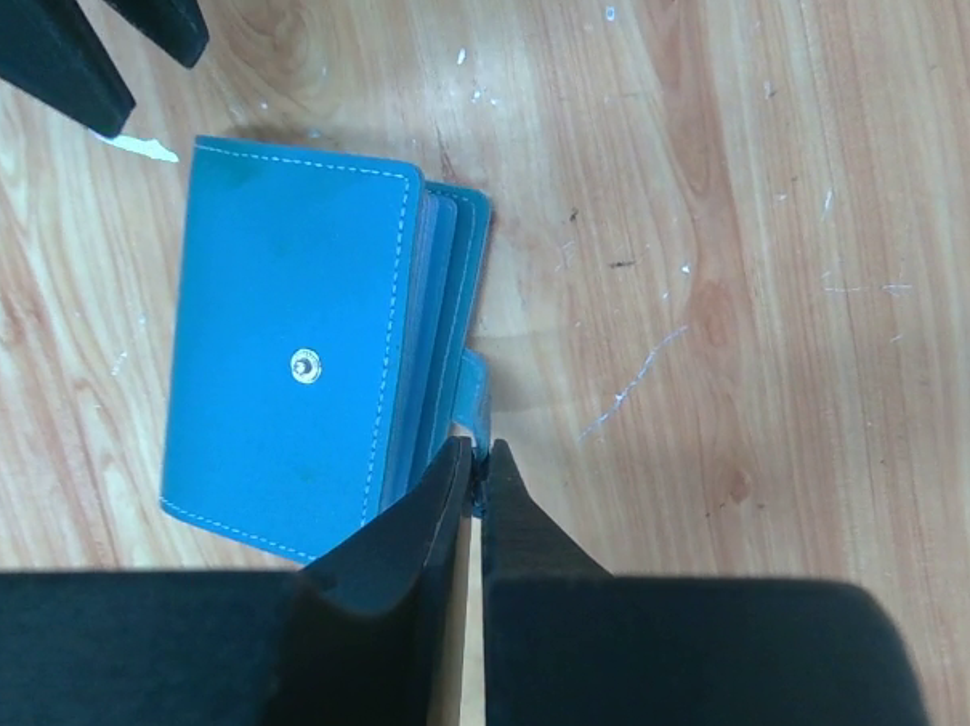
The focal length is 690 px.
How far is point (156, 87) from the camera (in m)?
0.192
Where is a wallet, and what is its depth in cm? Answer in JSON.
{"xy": [329, 377], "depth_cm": 16.9}
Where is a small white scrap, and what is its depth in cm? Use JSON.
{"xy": [159, 153], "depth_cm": 19.5}
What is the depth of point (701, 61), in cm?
17.8
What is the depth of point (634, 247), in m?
0.187
